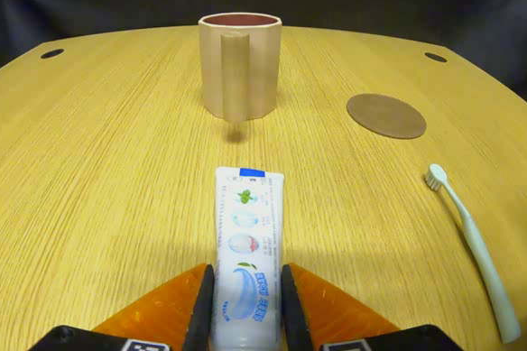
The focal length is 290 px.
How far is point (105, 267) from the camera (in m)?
0.141
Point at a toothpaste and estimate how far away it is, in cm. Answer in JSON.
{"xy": [248, 188], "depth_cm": 14.9}
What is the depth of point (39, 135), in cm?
24.0
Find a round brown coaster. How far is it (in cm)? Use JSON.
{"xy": [384, 114], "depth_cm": 28.3}
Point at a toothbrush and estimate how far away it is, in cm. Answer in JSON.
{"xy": [437, 177], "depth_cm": 19.0}
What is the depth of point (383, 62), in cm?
41.5
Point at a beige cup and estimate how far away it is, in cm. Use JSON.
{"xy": [240, 37], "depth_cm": 19.2}
